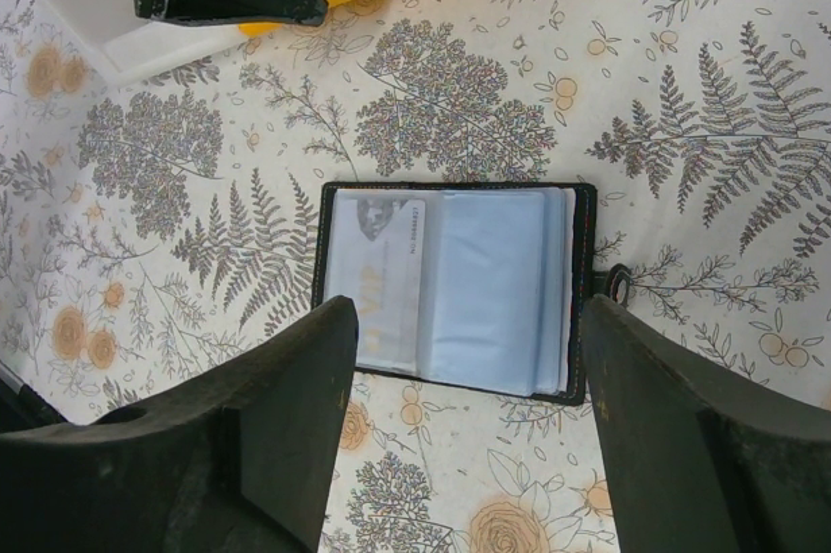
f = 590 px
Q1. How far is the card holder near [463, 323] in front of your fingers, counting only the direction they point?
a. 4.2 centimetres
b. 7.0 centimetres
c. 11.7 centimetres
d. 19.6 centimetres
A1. b. 7.0 centimetres

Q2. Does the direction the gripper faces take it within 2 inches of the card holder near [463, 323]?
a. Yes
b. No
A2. b. No

